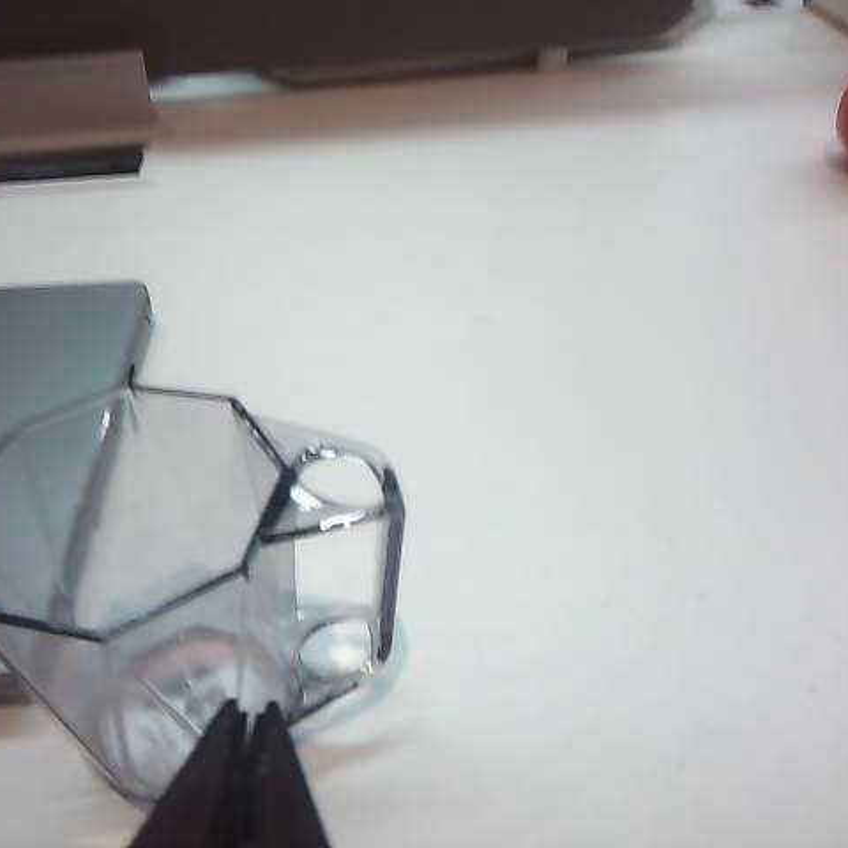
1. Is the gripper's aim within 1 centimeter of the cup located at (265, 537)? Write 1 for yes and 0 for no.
0
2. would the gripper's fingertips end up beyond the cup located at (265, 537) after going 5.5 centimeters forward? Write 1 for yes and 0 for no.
0
